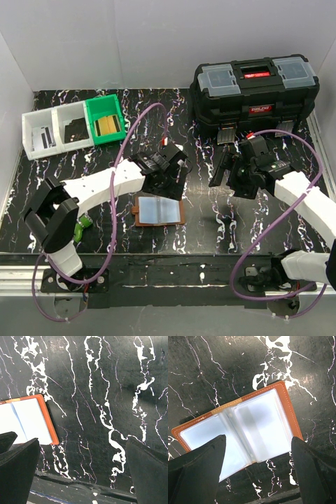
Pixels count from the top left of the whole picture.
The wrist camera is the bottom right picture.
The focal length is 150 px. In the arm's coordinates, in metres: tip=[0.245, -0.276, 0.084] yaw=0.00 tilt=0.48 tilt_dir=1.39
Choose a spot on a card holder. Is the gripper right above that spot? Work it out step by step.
Card holder: pixel (265, 420)
Spot straight below the gripper: (254, 419)
Offset right in the picture ≈ 0.014 m
Offset up in the picture ≈ -0.001 m
Picture right, in the arm's axes = (cos(yaw), sin(yaw)) = (cos(0.00), sin(0.00)) = (1.000, 0.000)
Picture up, in the arm's axes = (-sin(yaw), cos(yaw)) = (0.000, 1.000)
Move = offset right × picture right + offset up × picture up = 0.014 × (1.000, 0.000) + (-0.001) × (0.000, 1.000) = (0.014, -0.001) m
Target = tip + move = (0.245, -0.276) + (0.014, -0.001) = (0.259, -0.277) m
Distance to move = √(0.014² + (-0.001)²) = 0.014 m
Lined up (within 0.02 m)? 0.014 < 0.02, so yes
